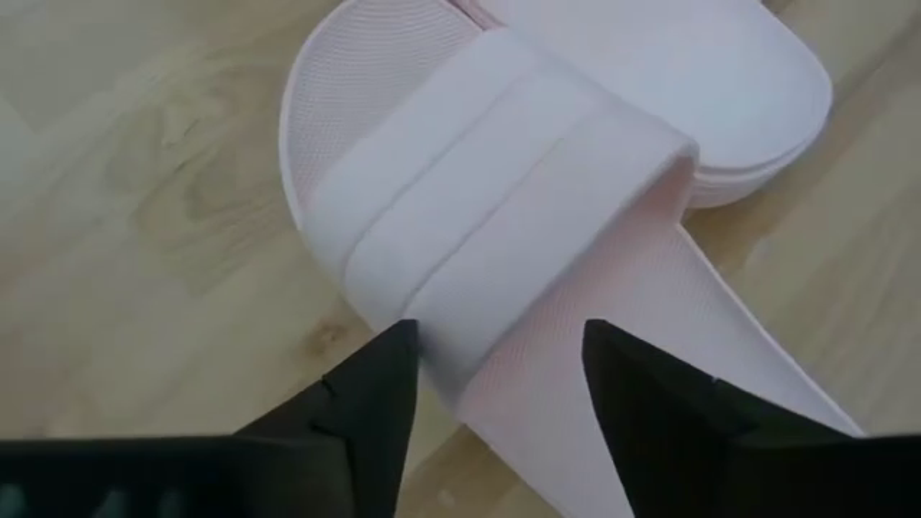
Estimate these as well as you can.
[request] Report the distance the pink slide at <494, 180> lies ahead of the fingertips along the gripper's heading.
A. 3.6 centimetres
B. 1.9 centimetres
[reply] B. 1.9 centimetres
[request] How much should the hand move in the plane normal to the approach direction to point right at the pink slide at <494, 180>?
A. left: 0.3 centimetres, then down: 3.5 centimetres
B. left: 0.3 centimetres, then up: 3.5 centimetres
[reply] B. left: 0.3 centimetres, then up: 3.5 centimetres
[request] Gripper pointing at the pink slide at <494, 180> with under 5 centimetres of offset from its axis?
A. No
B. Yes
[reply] B. Yes
